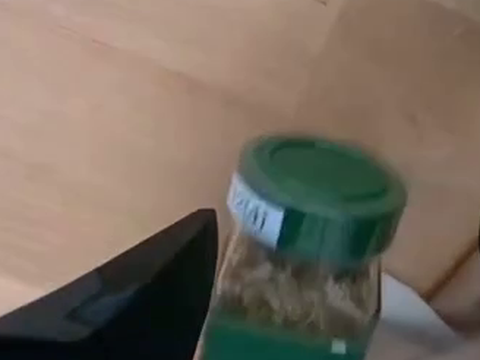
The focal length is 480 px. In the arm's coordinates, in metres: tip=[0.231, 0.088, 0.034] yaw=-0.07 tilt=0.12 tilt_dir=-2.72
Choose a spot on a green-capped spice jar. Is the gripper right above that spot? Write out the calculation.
Green-capped spice jar: pixel (316, 199)
Spot straight below the gripper: (357, 227)
Offset right in the image ≈ -0.009 m
Offset up in the image ≈ 0.006 m
Image right, in the arm's axes = (cos(yaw), sin(yaw)) = (cos(-0.07), sin(-0.07)) = (0.998, -0.070)
Image up, in the arm's axes = (-sin(yaw), cos(yaw)) = (0.070, 0.998)
Move = offset right × image right + offset up × image up = -0.009 × (0.998, -0.070) + 0.006 × (0.070, 0.998) = (-0.009, 0.007) m
Target = tip + move = (0.231, 0.088) + (-0.009, 0.007) = (0.222, 0.095) m
Distance to move = √((-0.009)² + 0.007²) = 0.011 m
Lined up (within 0.02 m)? 0.011 < 0.02, so yes
